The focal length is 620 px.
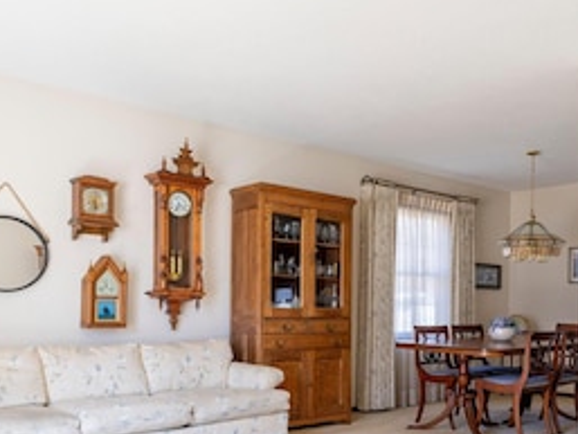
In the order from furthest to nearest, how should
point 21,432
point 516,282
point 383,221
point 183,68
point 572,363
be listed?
point 516,282, point 383,221, point 572,363, point 183,68, point 21,432

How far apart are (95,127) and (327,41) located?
2128 mm

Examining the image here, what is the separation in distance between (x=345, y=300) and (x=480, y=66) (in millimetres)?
2566

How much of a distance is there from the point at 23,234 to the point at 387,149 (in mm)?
3239

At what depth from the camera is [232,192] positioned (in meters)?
5.62

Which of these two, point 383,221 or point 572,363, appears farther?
point 383,221

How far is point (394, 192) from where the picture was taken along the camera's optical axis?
6536 mm

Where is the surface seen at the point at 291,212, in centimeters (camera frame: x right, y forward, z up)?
(6, 545, 1)

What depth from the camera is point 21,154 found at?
4729 mm

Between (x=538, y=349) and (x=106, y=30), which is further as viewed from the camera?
(x=538, y=349)

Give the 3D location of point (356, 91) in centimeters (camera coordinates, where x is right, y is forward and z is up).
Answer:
(51, 448, 85)

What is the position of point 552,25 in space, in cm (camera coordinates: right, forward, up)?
(141, 328, 101)

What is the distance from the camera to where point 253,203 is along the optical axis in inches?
211

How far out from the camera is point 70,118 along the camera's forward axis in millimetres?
4947

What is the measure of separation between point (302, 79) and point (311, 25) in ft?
2.70

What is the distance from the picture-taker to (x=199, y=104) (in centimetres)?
505

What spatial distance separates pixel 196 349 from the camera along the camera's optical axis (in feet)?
15.9

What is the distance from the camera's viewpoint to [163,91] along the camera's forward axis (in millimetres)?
4792

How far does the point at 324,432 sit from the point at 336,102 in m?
2.68

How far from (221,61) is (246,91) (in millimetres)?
526

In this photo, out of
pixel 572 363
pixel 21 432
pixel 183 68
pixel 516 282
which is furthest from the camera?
pixel 516 282

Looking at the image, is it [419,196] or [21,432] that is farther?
[419,196]

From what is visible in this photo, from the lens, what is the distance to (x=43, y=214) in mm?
4762
